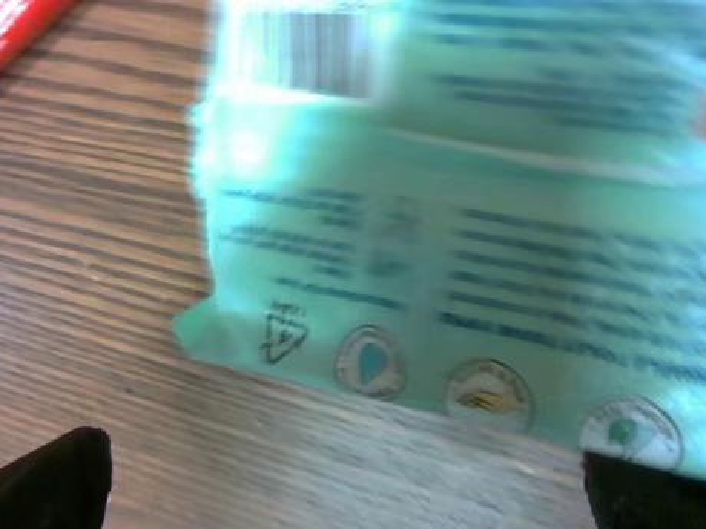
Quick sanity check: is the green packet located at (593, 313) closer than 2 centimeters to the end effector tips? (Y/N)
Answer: N.
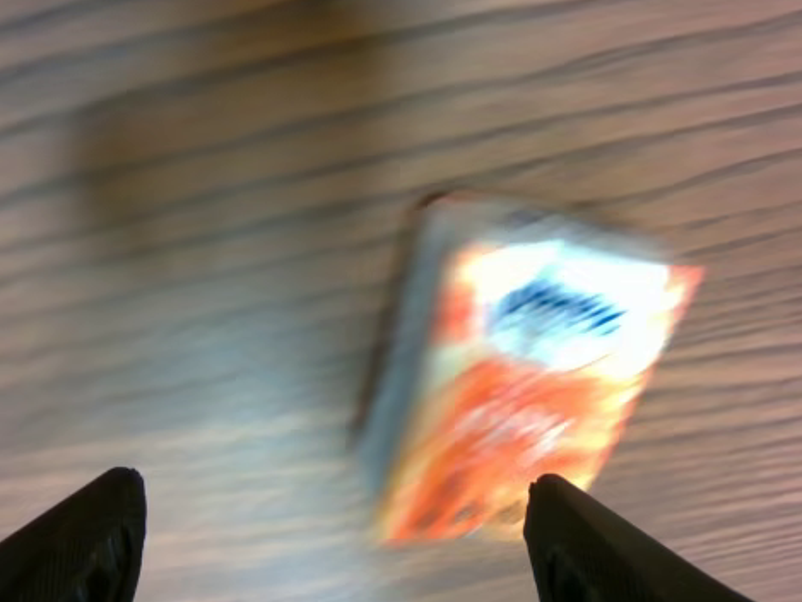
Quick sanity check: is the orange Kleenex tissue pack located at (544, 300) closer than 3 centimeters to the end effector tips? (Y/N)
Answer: N.
